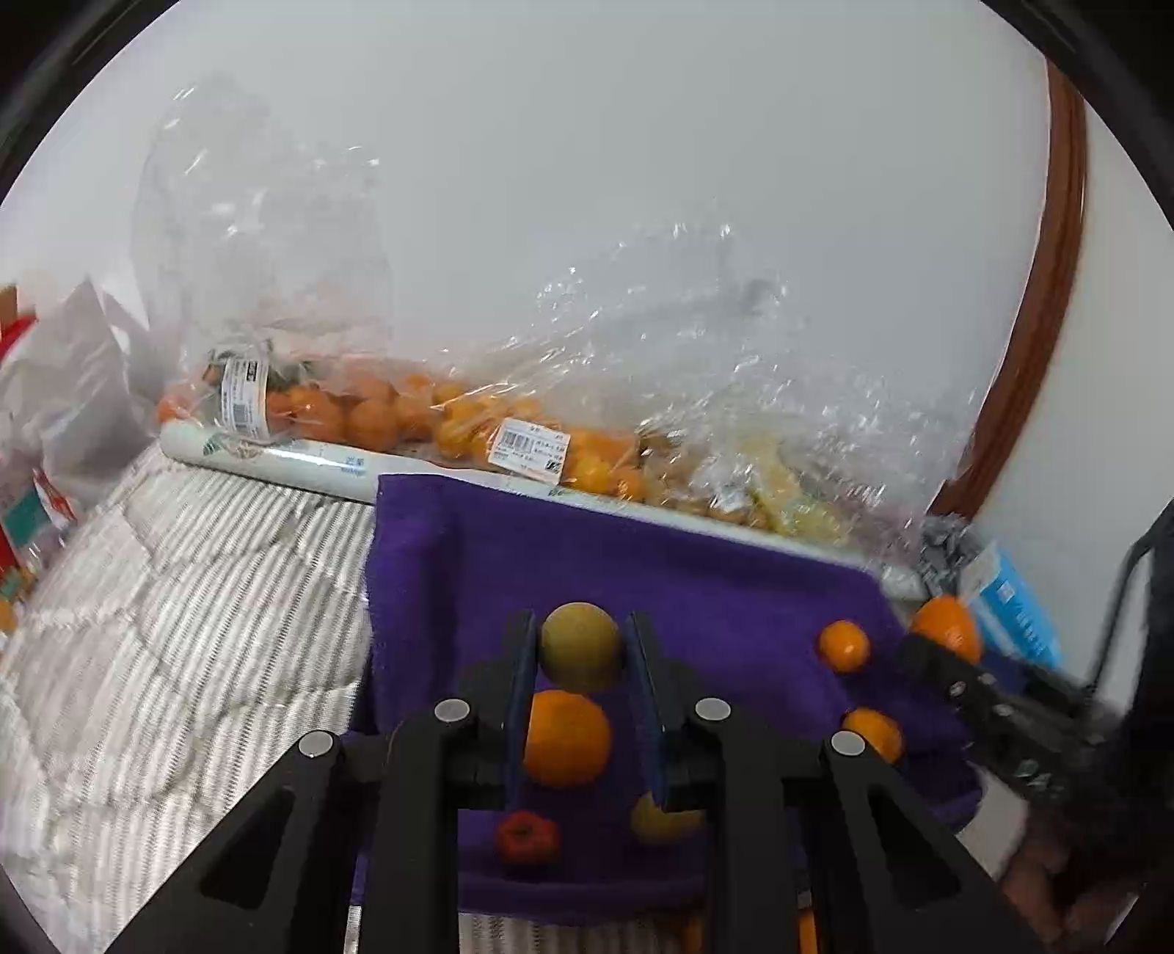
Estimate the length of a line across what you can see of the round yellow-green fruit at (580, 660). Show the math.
Actual size ≈ 2.4 cm
Opposite edges: (580, 602), (580, 692)
Size in pixels = 692 - 602 = 90 px
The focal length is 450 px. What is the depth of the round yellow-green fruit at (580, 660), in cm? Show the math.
Distance from the camera = focal length × actual size / size in pixels = 450 × 2.4 / 90 = 12.0 cm
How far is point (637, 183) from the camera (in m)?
0.298
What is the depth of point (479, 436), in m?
0.326
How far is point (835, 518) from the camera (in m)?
0.327
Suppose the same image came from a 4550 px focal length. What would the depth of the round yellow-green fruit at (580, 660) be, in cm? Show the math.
Distance from the camera = focal length × actual size / size in pixels = 4550 × 2.4 / 90 = 121.3 cm
